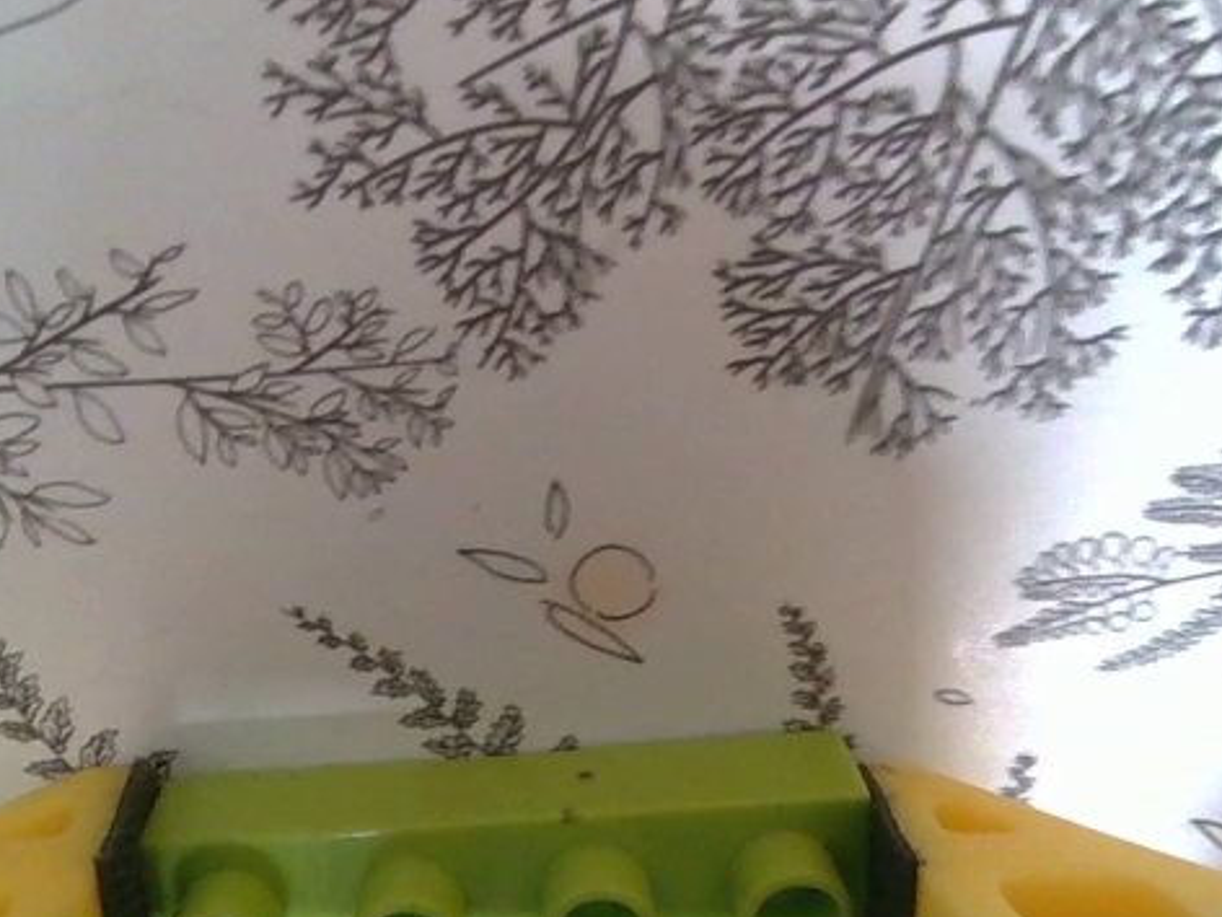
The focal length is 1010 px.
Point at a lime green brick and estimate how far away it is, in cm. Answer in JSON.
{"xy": [381, 915], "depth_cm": 8.1}
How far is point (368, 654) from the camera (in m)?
0.091
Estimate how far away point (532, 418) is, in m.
0.084
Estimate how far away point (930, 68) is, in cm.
7.4
